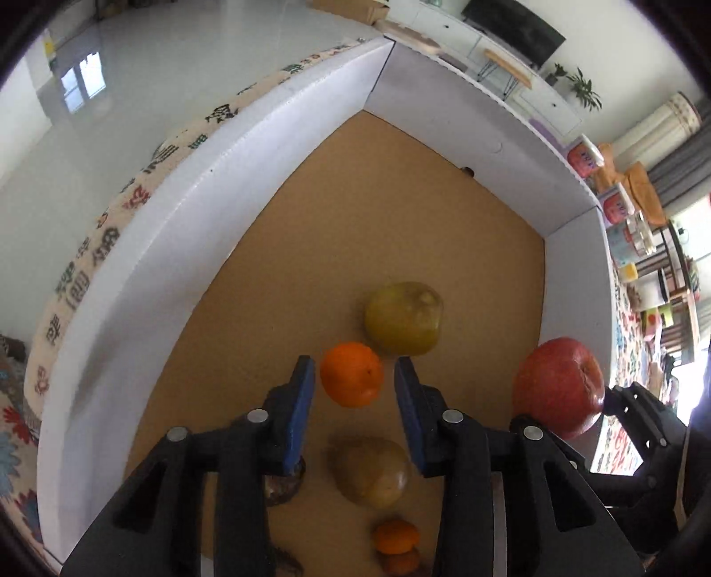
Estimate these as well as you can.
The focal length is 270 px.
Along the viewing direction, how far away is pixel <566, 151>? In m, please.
~1.746 meters

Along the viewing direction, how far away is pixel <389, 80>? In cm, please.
~21.9 centimeters

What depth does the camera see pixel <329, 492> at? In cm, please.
~15.1 centimeters

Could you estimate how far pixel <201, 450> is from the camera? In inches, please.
~2.5 inches

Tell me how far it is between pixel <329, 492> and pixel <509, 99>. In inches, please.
~111.5 inches

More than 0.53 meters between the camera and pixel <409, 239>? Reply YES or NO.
NO

